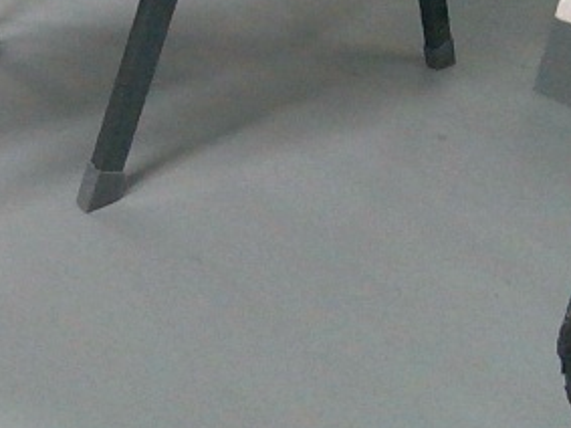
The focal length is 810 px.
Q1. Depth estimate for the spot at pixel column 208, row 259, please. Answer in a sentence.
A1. Looking through the camera, the spot at pixel column 208, row 259 is about 0.951 meters away.

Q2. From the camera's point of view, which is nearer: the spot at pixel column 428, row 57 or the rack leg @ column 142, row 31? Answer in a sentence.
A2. Looking at the spot at pixel column 428, row 57 and the rack leg @ column 142, row 31, the camera sits closer to the rack leg @ column 142, row 31.

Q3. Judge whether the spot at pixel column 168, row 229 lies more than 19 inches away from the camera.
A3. Yes

